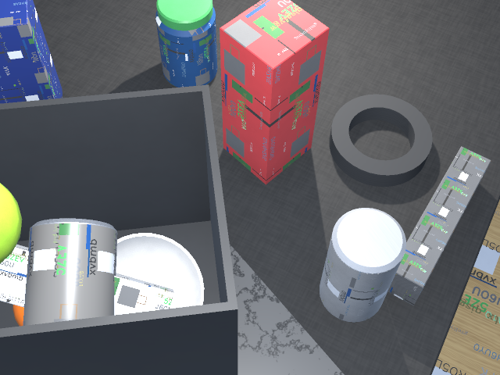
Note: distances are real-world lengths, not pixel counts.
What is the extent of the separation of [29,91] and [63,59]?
0.137 m

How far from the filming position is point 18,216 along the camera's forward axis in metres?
0.539

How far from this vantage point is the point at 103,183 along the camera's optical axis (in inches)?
26.26

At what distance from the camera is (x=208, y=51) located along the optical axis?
2.668 ft

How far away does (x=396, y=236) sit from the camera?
61.4 cm

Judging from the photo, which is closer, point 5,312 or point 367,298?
point 367,298

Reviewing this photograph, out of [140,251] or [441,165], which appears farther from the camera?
[441,165]

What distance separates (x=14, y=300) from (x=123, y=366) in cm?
11.5

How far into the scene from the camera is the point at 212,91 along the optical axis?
0.858m

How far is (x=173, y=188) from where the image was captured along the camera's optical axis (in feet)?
2.269

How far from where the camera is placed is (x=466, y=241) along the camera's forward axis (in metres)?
0.751

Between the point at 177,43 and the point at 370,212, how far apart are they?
1.018 feet

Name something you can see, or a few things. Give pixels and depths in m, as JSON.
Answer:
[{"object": "can", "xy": [69, 270], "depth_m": 0.558}]

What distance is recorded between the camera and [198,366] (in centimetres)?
56.0

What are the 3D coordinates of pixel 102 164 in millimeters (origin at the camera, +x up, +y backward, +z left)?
(21, -641, 136)

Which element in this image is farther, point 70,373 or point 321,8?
point 321,8

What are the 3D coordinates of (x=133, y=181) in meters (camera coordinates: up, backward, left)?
(0.006, -0.671, 0.113)

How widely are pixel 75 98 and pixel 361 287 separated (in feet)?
0.981
